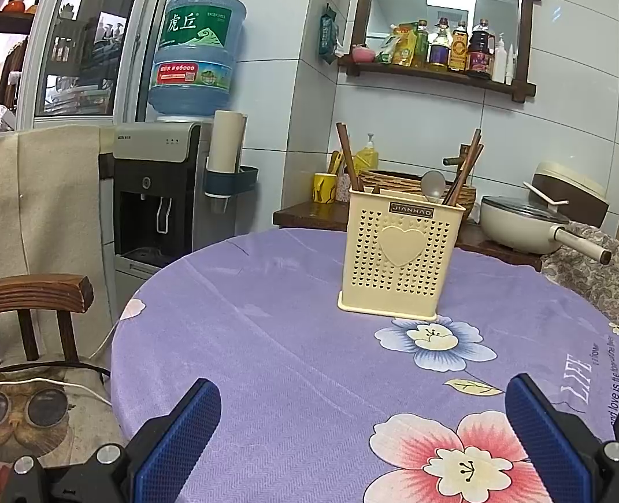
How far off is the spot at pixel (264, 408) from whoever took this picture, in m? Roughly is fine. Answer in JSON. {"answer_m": 0.27}
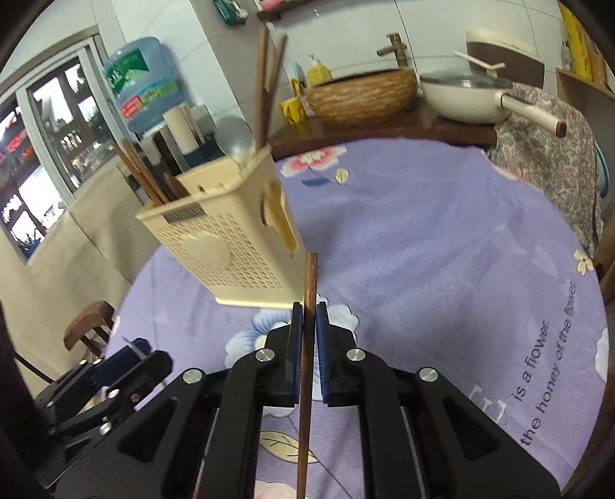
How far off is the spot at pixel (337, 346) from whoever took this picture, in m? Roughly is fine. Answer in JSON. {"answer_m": 0.09}
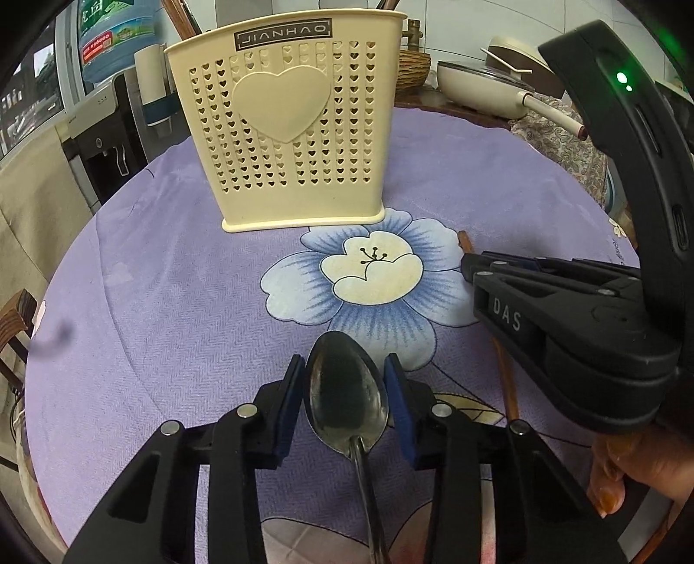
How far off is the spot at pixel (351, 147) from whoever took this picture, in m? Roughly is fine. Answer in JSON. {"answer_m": 0.15}
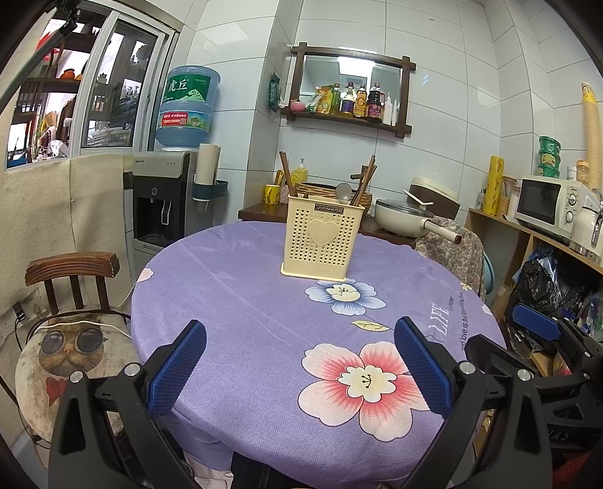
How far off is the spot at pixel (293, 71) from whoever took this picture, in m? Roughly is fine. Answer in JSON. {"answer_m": 1.18}
